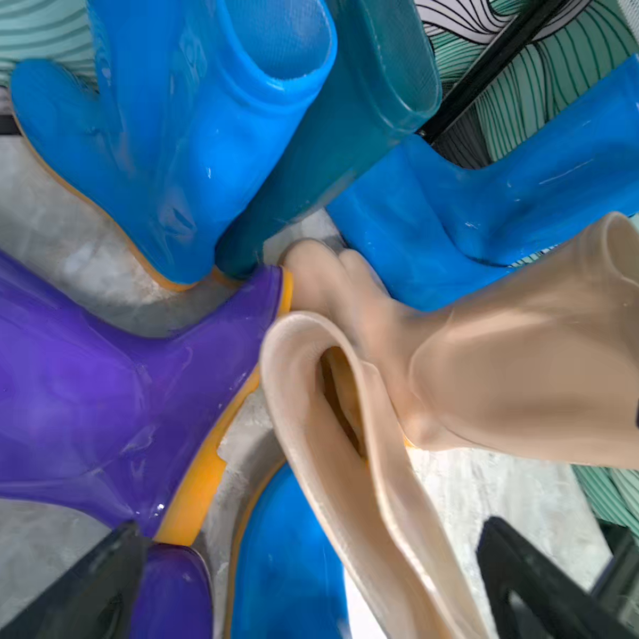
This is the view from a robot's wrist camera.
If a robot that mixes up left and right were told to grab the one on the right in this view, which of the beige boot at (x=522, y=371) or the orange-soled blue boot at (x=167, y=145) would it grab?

the orange-soled blue boot

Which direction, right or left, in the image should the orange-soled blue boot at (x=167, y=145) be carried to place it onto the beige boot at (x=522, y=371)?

right

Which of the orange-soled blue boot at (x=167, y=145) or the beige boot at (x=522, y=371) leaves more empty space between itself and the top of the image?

the beige boot

